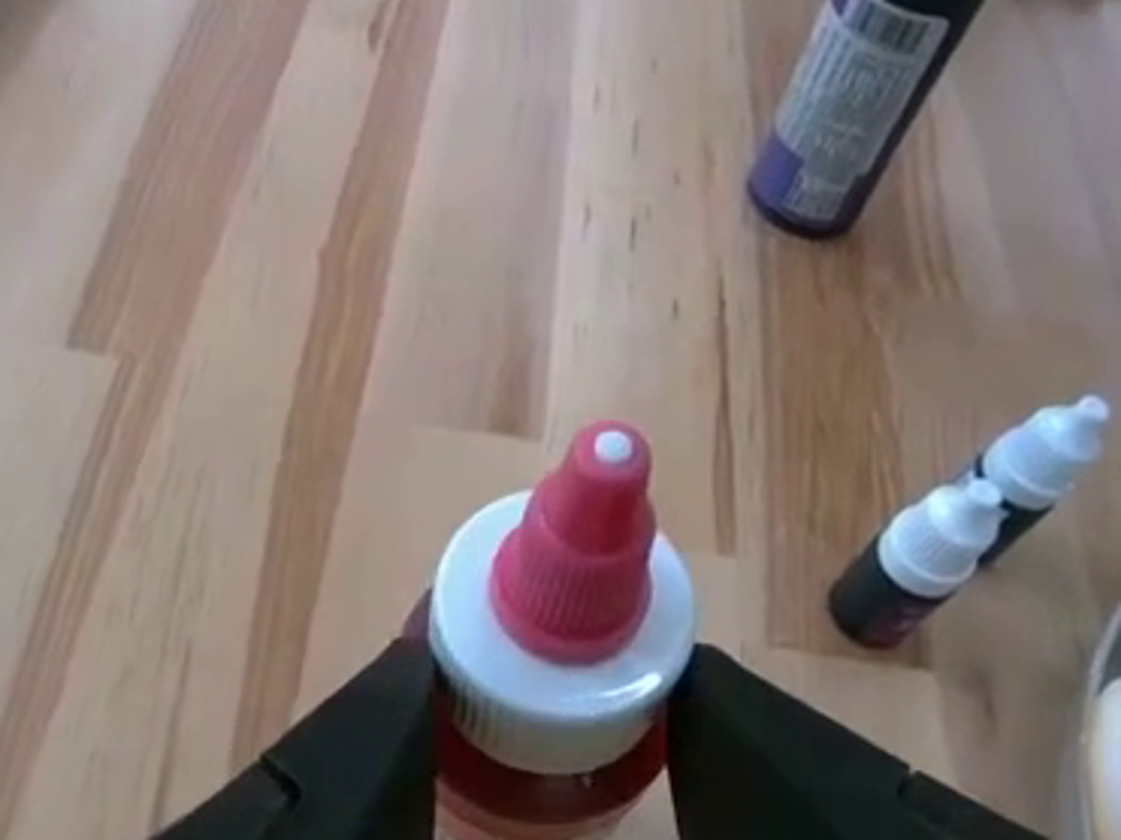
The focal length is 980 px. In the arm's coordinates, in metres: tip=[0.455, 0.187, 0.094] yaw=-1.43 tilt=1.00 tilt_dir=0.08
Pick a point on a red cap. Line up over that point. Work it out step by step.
Red cap: at (572, 563)
Going straight down, the gripper lands at: (572, 695)
Offset right in the picture ≈ -0.004 m
Offset up in the picture ≈ 0.000 m
Picture right, in the arm's axes = (cos(yaw), sin(yaw)) = (cos(-1.43), sin(-1.43)) = (0.140, -0.990)
Picture up, in the arm's axes = (-sin(yaw), cos(yaw)) = (0.990, 0.140)
Move = offset right × picture right + offset up × picture up = -0.004 × (0.140, -0.990) + 0.000 × (0.990, 0.140) = (-0.001, 0.004) m
Target = tip + move = (0.455, 0.187) + (-0.001, 0.004) = (0.454, 0.191) m
Length of the move = √((-0.001)² + 0.004²) = 0.004 m
Lined up before moving (within 0.02 m)? 0.004 < 0.02, so yes
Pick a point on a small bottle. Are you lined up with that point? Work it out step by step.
Small bottle: at (914, 566)
Going straight down, the gripper lands at: (572, 695)
Offset right in the picture ≈ 0.078 m
Offset up in the picture ≈ 0.057 m
Picture right, in the arm's axes = (cos(yaw), sin(yaw)) = (cos(-1.43), sin(-1.43)) = (0.140, -0.990)
Picture up, in the arm's axes = (-sin(yaw), cos(yaw)) = (0.990, 0.140)
Move = offset right × picture right + offset up × picture up = 0.078 × (0.140, -0.990) + 0.057 × (0.990, 0.140) = (0.067, -0.069) m
Target = tip + move = (0.455, 0.187) + (0.067, -0.069) = (0.522, 0.118) m
Length of the move = √(0.067² + (-0.069)²) = 0.096 m
Lined up (within 0.02 m)? 0.096 ≥ 0.02, so no
